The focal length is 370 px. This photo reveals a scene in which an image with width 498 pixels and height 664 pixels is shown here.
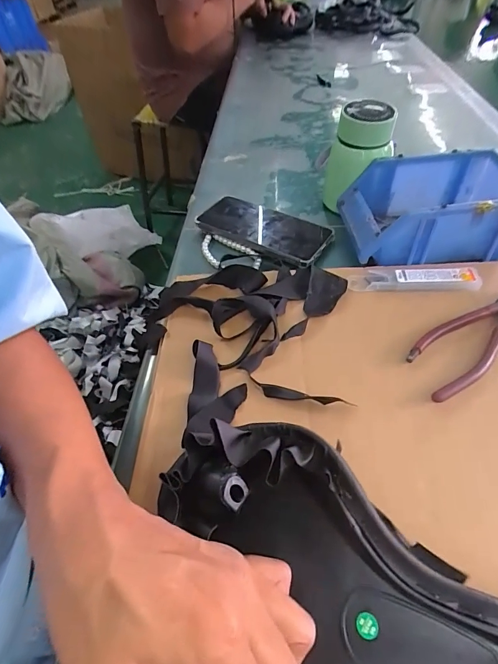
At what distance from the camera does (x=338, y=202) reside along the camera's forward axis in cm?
47.0

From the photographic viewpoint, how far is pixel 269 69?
1.203 meters

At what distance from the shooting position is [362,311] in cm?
35.6

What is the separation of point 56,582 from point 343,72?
145.2 centimetres

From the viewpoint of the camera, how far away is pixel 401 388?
0.300 m

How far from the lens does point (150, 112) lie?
1.503 meters

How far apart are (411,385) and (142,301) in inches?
52.98

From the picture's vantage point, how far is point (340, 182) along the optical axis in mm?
528

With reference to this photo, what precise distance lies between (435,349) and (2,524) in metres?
0.334

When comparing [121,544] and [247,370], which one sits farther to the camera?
[247,370]

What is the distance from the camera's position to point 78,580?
0.136m

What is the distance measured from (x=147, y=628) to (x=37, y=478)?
8.6 cm

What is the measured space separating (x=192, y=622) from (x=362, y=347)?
24.8 cm

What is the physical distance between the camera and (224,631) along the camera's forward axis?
0.131m

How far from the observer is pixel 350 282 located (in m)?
0.379

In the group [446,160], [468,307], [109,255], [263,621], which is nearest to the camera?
[263,621]

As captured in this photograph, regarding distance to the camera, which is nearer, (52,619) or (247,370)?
(52,619)

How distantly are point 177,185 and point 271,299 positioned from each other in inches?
88.93

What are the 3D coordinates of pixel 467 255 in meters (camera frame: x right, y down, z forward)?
(0.244, -0.085, 0.412)

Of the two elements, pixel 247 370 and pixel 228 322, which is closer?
pixel 247 370

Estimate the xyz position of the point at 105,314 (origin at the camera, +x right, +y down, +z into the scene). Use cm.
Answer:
(-51.6, -6.4, 132.9)

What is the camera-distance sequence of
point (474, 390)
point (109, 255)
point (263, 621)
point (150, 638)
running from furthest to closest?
1. point (109, 255)
2. point (474, 390)
3. point (263, 621)
4. point (150, 638)

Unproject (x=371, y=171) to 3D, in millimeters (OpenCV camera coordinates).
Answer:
(146, -192, 442)
